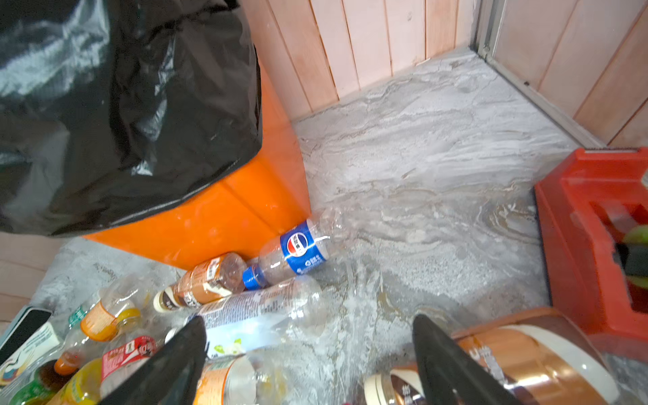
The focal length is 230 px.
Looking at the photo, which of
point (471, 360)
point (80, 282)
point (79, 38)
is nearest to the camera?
point (471, 360)

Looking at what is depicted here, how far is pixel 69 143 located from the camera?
0.13 metres

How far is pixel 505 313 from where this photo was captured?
215 millimetres

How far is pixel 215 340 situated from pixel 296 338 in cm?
9.4

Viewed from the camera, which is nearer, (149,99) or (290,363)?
(149,99)

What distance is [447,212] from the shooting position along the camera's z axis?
28.2 cm

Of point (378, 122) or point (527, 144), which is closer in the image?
point (527, 144)

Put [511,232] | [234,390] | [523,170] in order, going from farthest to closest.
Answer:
[523,170]
[511,232]
[234,390]

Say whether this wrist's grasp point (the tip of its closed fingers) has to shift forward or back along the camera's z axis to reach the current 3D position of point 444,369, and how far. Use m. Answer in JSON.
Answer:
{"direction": "back", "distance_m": 0.021}

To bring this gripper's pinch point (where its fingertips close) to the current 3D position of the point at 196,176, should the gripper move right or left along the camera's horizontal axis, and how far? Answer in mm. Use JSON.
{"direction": "left", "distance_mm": 93}

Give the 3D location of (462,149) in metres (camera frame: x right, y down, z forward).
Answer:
(0.218, -0.066, 0.316)

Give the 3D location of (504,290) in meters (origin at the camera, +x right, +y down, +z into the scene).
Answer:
(0.196, 0.085, 0.224)

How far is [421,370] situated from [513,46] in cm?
53.4

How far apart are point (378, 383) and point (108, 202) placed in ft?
0.92

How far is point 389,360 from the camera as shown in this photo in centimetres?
23.0

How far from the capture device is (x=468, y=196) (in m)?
0.28

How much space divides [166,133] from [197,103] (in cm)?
3.0

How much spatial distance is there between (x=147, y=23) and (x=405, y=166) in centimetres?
32.1

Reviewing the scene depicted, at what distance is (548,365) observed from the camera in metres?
0.15

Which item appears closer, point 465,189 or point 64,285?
point 465,189

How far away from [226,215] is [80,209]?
0.12 metres

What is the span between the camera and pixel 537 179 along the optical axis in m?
0.26

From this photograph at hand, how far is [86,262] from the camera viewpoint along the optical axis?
1.803ft

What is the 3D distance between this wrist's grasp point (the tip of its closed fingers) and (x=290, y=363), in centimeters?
21.5

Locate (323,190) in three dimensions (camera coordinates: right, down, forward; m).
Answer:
(0.026, -0.013, 0.375)

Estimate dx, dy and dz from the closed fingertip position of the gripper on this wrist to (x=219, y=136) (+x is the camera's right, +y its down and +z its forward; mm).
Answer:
(-67, -95, 80)

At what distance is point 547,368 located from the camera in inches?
5.85
